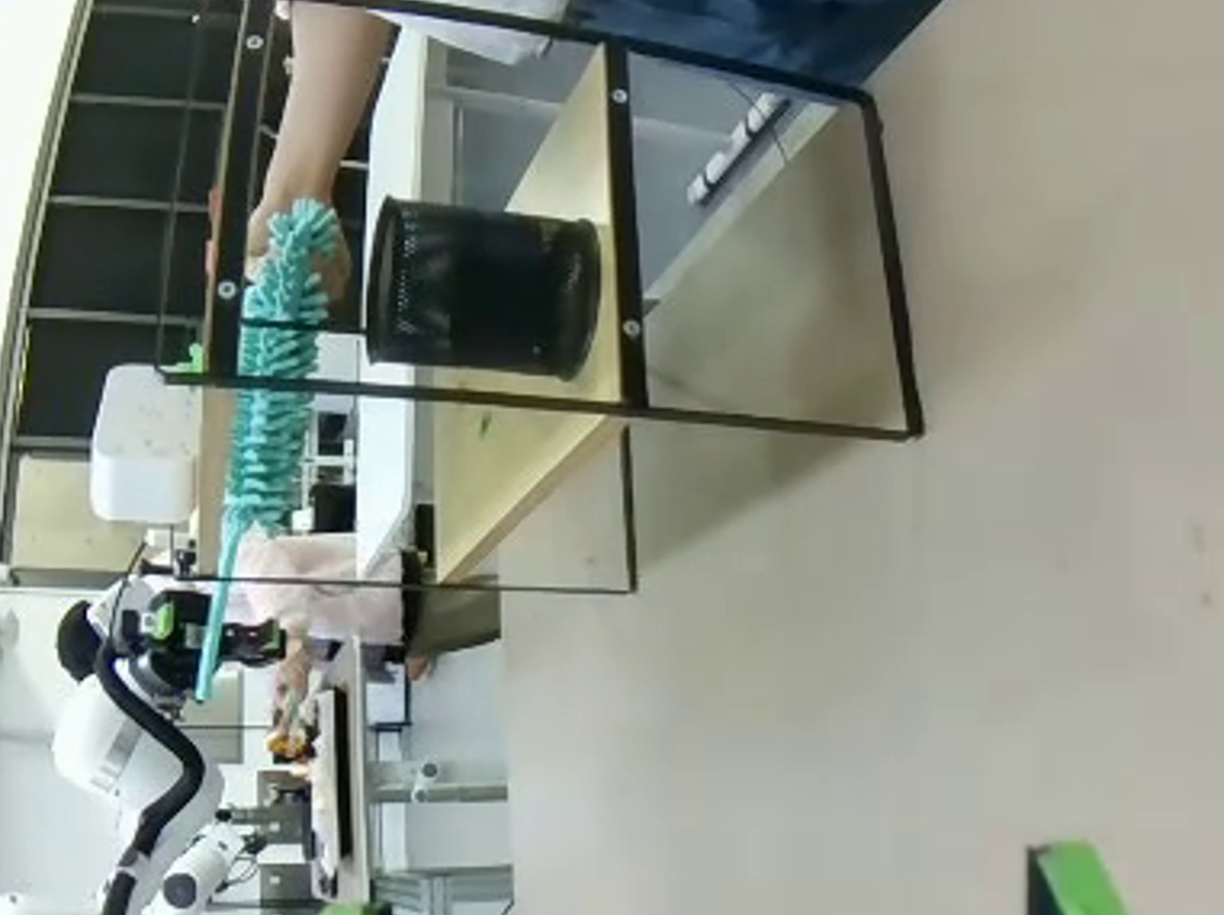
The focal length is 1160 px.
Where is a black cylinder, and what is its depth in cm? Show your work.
Position in the image: (470, 287)
Edges: (476, 368), (491, 214)
Apparent size = √((491 − 476)² + (368 − 214)²) = 155 px
Actual size ≈ 7.8 cm
Depth = focal length × actual size ÷ apparent size = 1160 × 7.8 ÷ 155 = 58.4 cm
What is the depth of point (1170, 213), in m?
0.41
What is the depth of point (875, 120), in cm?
61.1
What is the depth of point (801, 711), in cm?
67.4
